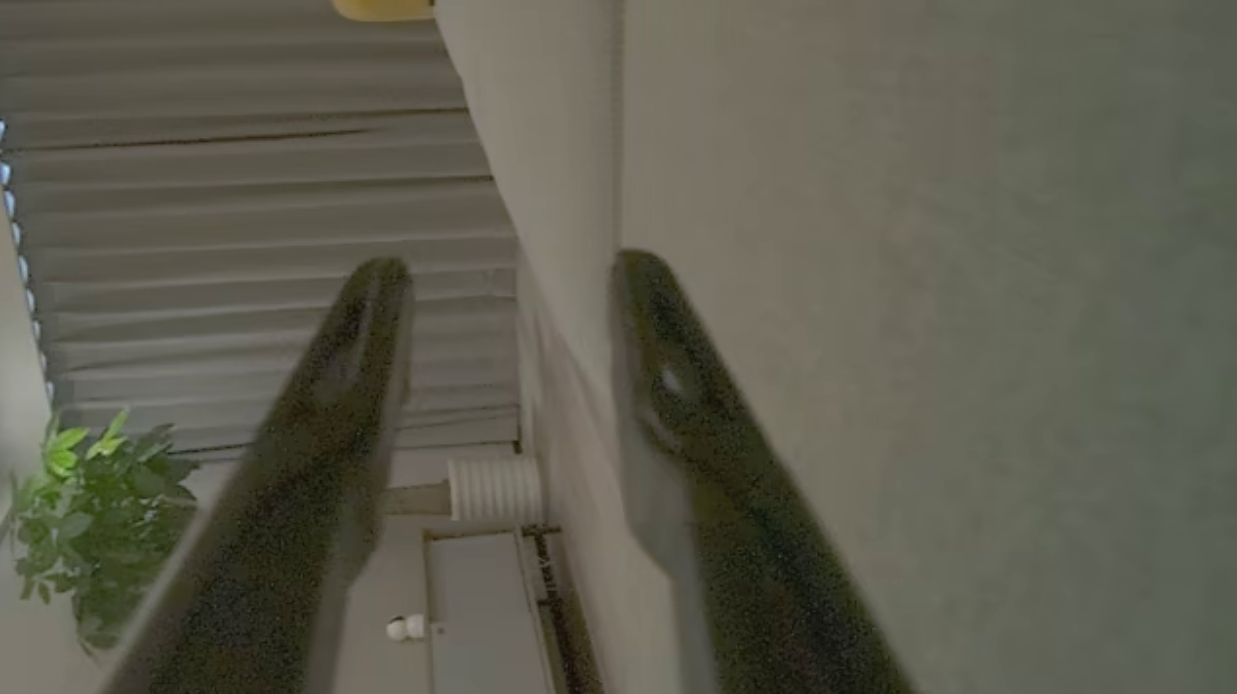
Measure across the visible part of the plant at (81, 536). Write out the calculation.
Actual size ≈ 71.5 cm
Edges: (41, 601), (144, 435)
Size in pixels = √((144 - 41)² + (601 - 435)²) = 195 px
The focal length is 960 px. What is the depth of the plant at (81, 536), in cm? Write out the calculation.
Distance = focal length × actual size / size in pixels = 960 × 71.5 / 195 = 352.0 cm
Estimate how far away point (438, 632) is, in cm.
295.5
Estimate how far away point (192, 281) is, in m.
4.16
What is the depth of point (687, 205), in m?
0.32
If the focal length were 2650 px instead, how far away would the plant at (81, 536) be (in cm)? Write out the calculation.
Distance = focal length × actual size / size in pixels = 2650 × 71.5 / 195 = 971.7 cm
